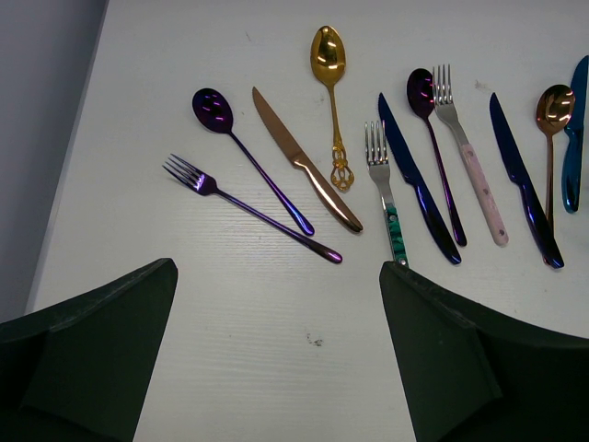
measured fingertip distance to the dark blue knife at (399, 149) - 30.0 cm
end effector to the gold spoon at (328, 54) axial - 33.8 cm
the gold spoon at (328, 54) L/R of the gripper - Right
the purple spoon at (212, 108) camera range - 40.0 cm
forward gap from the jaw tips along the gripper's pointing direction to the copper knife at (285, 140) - 25.2 cm
